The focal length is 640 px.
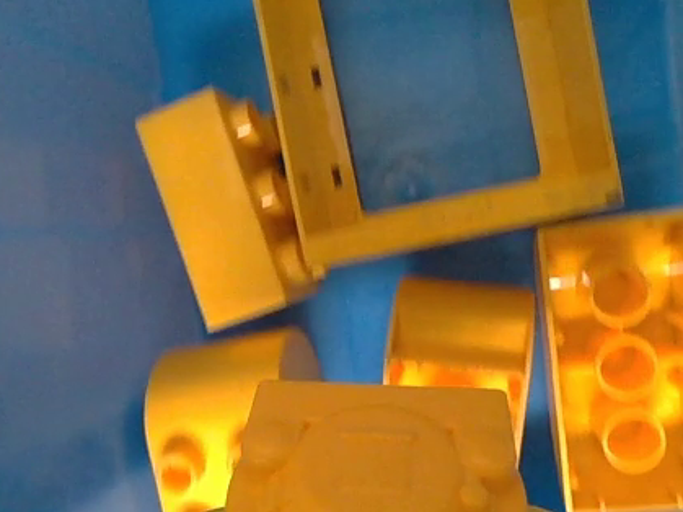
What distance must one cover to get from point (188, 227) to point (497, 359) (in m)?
0.073

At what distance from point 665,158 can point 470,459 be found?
112mm

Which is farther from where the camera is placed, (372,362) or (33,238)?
(372,362)

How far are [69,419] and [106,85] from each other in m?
0.071

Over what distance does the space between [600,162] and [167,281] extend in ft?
0.325

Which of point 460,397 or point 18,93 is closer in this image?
point 460,397

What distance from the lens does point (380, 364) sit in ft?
0.539

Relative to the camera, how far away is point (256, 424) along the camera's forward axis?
73mm

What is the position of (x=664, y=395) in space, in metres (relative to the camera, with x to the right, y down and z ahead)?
(0.069, 0.030, 0.131)

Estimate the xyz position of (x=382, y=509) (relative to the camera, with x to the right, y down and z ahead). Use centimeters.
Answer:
(0.4, 2.5, 6.0)

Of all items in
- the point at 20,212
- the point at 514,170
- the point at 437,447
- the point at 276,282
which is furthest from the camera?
the point at 514,170

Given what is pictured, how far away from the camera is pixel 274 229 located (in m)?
0.139

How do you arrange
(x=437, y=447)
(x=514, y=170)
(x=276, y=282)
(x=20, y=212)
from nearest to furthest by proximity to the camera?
(x=437, y=447) < (x=20, y=212) < (x=276, y=282) < (x=514, y=170)

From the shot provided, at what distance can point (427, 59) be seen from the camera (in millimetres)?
158

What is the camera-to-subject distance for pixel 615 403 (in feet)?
0.439

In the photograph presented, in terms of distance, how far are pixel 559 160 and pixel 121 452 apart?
112 millimetres

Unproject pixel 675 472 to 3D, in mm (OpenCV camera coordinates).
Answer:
(72, 46, 131)

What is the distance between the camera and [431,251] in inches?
6.31

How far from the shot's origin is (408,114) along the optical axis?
16.0 centimetres

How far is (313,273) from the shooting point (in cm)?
13.5

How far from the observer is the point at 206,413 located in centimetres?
13.4

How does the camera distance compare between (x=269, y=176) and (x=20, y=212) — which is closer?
(x=20, y=212)

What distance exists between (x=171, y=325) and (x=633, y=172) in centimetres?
11.6
